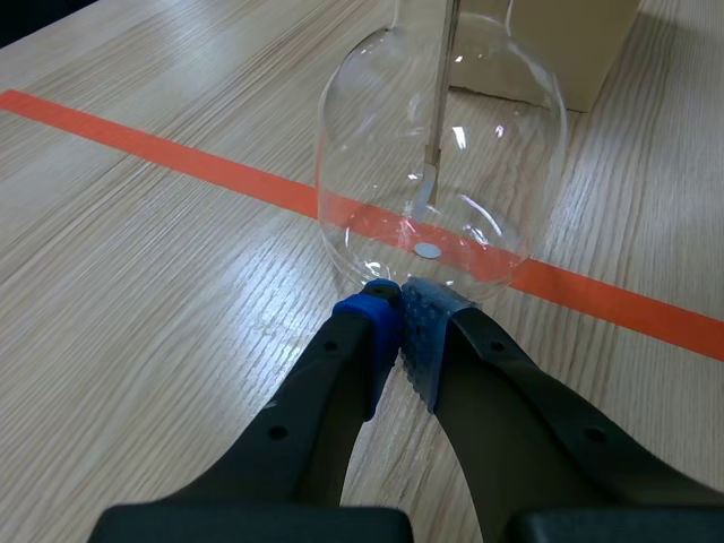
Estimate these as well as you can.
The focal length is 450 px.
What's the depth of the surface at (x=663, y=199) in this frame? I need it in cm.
22.7 centimeters.
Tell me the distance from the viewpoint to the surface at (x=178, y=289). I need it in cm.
19.9 centimeters.
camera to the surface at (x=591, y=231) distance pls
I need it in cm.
21.5 centimeters.
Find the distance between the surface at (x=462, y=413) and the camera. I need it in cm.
10.0 centimeters.
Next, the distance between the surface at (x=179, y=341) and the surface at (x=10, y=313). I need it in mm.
80 millimeters.
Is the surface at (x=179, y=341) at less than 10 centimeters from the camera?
No.
